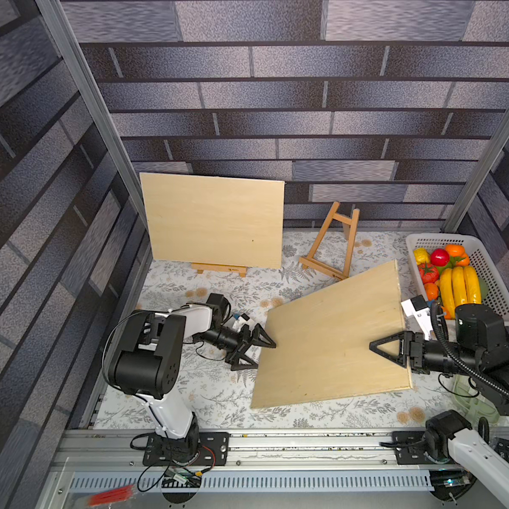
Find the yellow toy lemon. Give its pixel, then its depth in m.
(421, 256), 1.050 m
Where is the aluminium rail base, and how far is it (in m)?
(327, 462), 0.748 m
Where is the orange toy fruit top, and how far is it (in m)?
(457, 251), 1.036 m
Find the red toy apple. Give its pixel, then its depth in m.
(440, 257), 1.019 m
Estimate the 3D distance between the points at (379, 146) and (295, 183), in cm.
30.7
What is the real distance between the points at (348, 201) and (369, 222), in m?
0.147
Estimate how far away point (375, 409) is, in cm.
81.5
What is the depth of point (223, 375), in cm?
87.6
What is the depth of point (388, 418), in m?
0.805
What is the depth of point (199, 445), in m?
0.747
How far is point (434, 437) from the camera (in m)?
0.665
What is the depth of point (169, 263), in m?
1.132
